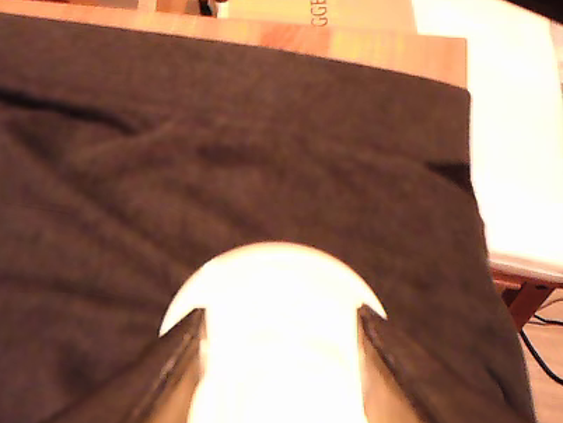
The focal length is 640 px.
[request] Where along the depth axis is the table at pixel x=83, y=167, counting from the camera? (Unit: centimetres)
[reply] approx. 34.1 centimetres
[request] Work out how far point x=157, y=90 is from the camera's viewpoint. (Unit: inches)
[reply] approx. 14.5 inches
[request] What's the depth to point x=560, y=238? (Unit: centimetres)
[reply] approx. 60.6 centimetres
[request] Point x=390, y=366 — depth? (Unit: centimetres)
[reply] approx. 10.5 centimetres
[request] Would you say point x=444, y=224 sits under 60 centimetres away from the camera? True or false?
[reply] true
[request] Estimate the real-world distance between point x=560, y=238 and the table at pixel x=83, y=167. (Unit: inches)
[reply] approx. 17.9 inches
